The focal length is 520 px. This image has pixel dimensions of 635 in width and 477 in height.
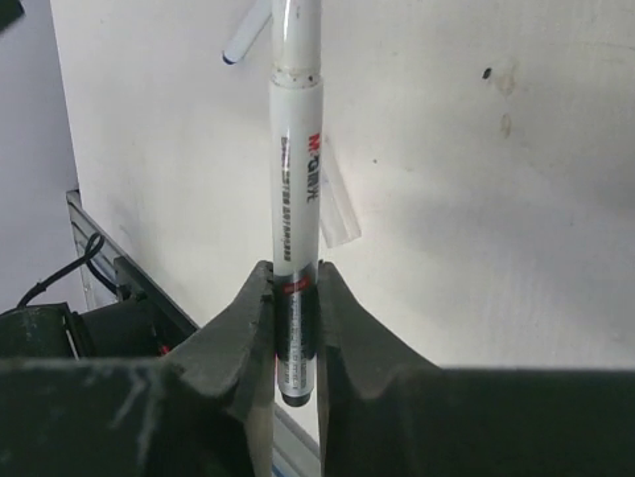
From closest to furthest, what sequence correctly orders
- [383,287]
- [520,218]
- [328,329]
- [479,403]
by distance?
1. [479,403]
2. [328,329]
3. [520,218]
4. [383,287]

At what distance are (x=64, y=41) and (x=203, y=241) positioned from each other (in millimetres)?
328

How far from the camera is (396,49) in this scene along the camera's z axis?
0.174 metres

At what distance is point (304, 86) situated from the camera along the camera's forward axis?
0.088 metres

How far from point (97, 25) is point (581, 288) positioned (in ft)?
1.394

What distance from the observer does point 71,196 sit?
2.191 ft

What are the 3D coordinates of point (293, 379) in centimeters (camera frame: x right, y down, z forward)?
(-0.6, 3.7, 13.5)

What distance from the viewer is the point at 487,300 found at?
171 mm

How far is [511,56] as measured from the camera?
5.62 inches

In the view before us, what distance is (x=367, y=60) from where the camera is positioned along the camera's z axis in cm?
18.6

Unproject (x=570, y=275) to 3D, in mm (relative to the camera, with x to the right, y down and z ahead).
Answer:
(71, 10, 146)

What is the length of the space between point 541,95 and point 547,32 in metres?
0.016

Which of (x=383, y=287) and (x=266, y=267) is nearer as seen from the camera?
(x=266, y=267)

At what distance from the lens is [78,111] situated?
1.741 ft

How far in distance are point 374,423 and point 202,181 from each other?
0.293 meters

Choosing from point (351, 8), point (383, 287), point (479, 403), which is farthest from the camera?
point (383, 287)

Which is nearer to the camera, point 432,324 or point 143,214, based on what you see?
point 432,324

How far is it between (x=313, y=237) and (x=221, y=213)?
21.1cm

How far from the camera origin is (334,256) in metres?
0.232

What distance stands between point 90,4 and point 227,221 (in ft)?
0.847

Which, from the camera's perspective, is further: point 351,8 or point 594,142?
point 351,8

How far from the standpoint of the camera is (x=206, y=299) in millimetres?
364

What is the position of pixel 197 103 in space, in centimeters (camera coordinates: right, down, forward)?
(-7.3, -8.1, 30.5)
